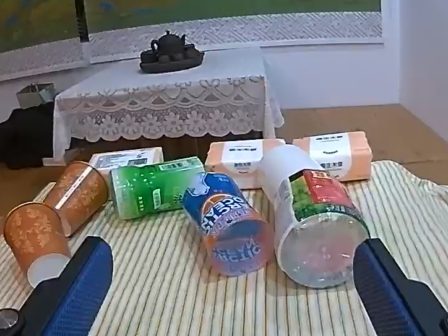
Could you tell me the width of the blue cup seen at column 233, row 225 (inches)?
2.2 inches.
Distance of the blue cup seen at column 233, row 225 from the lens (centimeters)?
34.1 centimeters.
